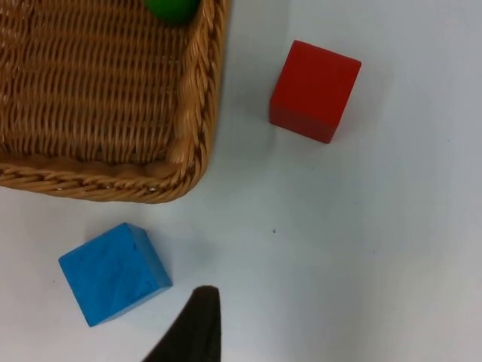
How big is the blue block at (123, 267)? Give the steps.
Physical span ≈ 6.0 cm
Opposite edges: (74, 294), (154, 251)
Span in pixels = √((154 - 74)² + (294 - 251)²) = 91 px
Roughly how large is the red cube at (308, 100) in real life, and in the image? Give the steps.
Physical span ≈ 6.2 cm
Opposite edges: (297, 132), (328, 50)
Span in pixels = √((328 - 297)² + (132 - 50)²) = 88 px
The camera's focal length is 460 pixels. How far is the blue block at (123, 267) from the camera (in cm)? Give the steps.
Distance from the camera = focal length × physical span / span in pixels = 460 × 6.0 / 91 = 30.3 cm
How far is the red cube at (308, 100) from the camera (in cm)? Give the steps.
Distance from the camera = focal length × physical span / span in pixels = 460 × 6.2 / 88 = 32.4 cm
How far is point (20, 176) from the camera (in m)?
0.290
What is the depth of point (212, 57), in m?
0.302
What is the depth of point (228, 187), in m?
0.349
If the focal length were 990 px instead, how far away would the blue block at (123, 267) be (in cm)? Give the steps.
Distance from the camera = focal length × physical span / span in pixels = 990 × 6.0 / 91 = 65.3 cm
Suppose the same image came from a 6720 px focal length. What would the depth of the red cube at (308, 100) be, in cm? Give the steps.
Distance from the camera = focal length × physical span / span in pixels = 6720 × 6.2 / 88 = 473.5 cm
